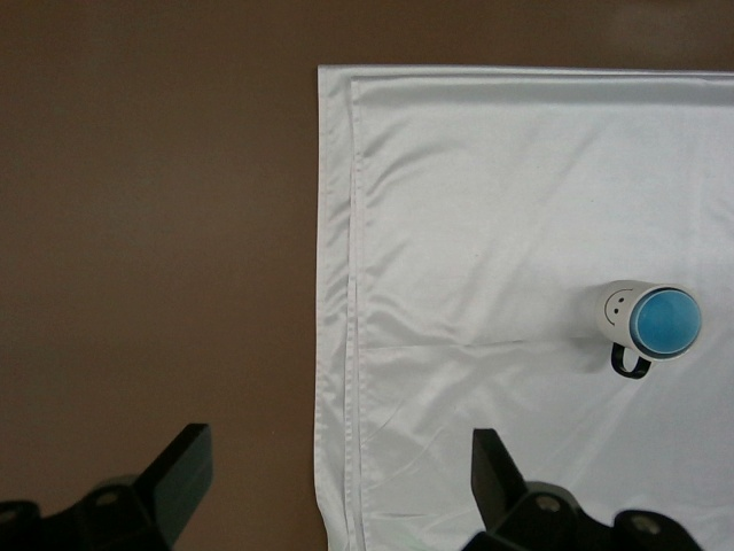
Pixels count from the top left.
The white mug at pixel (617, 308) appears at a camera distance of 548 mm.
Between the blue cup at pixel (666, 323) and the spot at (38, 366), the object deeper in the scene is the spot at (38, 366).
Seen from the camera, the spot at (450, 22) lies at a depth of 567 mm.
